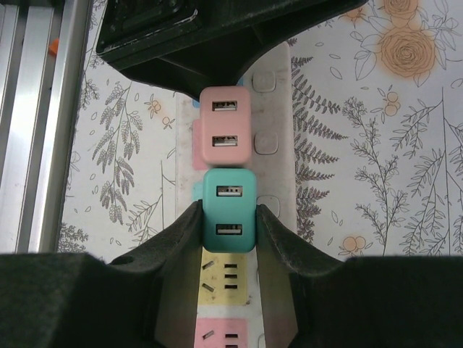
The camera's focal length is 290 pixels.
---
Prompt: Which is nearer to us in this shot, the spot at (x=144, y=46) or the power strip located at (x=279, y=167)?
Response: the spot at (x=144, y=46)

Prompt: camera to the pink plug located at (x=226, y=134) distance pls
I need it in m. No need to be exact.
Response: approx. 0.14 meters

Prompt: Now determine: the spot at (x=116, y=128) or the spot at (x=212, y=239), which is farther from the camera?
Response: the spot at (x=116, y=128)

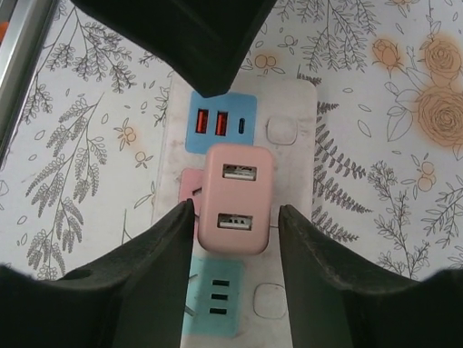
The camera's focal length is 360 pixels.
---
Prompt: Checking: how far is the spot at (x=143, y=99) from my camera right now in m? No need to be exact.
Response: approx. 0.21 meters

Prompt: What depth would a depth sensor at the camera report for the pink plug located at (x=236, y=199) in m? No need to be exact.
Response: approx. 0.13 meters

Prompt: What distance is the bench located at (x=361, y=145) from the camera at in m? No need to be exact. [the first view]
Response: approx. 0.21 meters

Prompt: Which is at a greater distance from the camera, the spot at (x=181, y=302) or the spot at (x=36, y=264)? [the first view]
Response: the spot at (x=181, y=302)

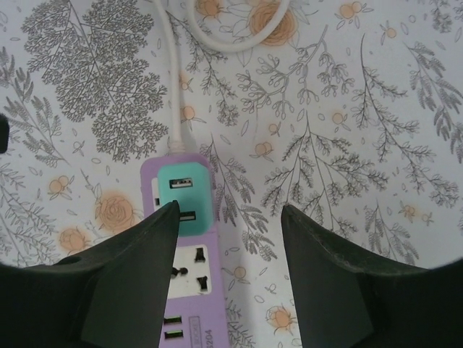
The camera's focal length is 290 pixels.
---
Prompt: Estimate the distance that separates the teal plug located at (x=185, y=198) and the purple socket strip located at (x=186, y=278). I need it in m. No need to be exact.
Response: approx. 0.07 meters

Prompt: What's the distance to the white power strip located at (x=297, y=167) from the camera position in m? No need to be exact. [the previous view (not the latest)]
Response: approx. 0.18 meters

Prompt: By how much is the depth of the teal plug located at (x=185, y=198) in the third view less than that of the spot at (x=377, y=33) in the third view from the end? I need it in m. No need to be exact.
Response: 0.07 meters

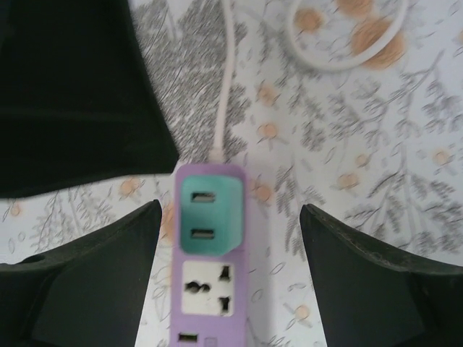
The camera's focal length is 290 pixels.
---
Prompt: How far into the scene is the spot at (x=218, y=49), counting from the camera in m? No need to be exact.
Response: approx. 0.23 meters

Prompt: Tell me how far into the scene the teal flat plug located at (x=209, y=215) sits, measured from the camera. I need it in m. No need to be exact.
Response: approx. 0.14 meters

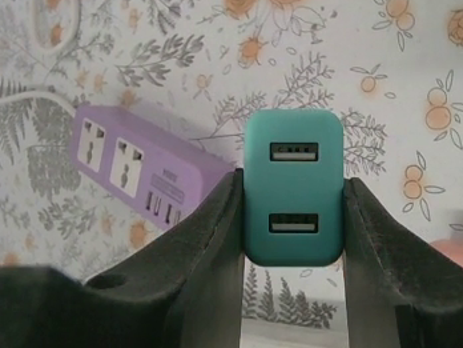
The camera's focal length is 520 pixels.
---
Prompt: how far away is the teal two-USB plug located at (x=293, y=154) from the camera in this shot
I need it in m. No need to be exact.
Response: approx. 0.13 meters

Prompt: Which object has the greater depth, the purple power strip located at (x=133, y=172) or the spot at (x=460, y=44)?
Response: the purple power strip located at (x=133, y=172)

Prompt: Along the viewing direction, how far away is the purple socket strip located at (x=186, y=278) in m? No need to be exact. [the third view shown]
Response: approx. 0.19 meters

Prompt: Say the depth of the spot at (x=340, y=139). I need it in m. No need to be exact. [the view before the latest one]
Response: approx. 0.21 meters

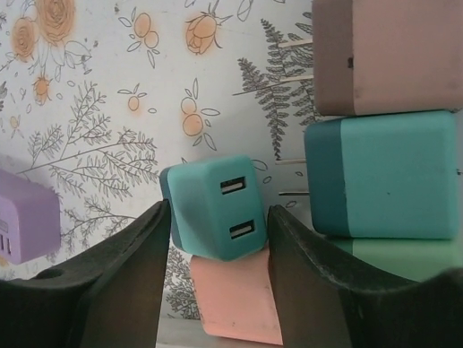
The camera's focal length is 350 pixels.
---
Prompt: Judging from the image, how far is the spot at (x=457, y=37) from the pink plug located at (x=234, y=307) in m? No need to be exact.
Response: approx. 0.13 meters

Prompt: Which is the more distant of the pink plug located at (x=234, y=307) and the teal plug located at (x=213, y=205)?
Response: the pink plug

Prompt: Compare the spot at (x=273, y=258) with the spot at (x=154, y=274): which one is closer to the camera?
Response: the spot at (x=154, y=274)

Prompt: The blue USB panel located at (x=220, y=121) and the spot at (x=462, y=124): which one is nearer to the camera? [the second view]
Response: the blue USB panel located at (x=220, y=121)

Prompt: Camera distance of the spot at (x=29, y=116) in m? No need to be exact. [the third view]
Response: approx. 0.23 meters

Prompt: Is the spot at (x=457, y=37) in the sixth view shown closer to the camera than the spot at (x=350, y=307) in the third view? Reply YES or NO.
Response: NO

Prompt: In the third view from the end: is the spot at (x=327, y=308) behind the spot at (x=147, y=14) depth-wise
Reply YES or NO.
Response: NO

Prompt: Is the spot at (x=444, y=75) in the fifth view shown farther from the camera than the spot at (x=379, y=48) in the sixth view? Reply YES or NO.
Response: YES

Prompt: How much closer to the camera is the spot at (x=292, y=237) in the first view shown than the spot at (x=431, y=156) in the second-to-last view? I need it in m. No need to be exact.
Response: 0.14 meters

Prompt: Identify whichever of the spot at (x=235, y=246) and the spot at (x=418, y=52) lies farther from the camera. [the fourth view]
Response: the spot at (x=418, y=52)

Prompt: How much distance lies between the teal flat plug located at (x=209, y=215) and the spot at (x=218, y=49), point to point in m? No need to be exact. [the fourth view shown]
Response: approx. 0.15 meters

